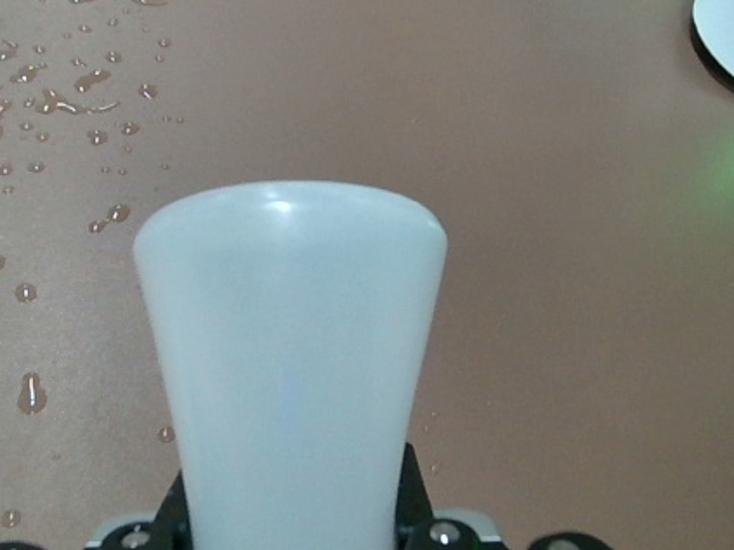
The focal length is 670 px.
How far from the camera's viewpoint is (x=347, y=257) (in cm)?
12.7

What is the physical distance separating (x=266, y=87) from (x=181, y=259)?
12.39 inches

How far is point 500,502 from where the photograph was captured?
1.117ft

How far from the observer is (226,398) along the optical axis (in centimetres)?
12.5

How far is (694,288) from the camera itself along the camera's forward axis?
1.403 ft

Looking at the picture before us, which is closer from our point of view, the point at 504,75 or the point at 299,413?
the point at 299,413

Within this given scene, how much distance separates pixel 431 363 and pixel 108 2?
308mm

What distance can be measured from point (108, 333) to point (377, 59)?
254mm

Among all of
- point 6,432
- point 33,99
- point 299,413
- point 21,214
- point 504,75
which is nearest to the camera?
point 299,413

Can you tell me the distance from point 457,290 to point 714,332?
165 mm

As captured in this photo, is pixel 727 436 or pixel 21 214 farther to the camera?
pixel 727 436

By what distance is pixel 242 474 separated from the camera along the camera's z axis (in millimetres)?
124

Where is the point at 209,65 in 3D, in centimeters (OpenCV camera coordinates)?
(-10.1, -13.4, 41.7)

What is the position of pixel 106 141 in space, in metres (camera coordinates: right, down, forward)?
(-0.149, -0.077, 0.376)

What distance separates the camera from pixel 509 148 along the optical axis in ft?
1.46

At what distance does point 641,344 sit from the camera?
0.40 m

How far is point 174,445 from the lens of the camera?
1.035 ft

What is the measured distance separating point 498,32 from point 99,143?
0.30 meters

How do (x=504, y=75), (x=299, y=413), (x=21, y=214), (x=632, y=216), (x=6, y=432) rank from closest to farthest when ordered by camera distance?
1. (x=299, y=413)
2. (x=6, y=432)
3. (x=21, y=214)
4. (x=632, y=216)
5. (x=504, y=75)

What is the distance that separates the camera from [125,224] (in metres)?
0.36

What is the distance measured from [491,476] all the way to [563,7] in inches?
14.64

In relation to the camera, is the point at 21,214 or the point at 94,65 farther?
the point at 94,65

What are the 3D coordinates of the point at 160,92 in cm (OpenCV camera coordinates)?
(-12.6, -11.1, 40.0)
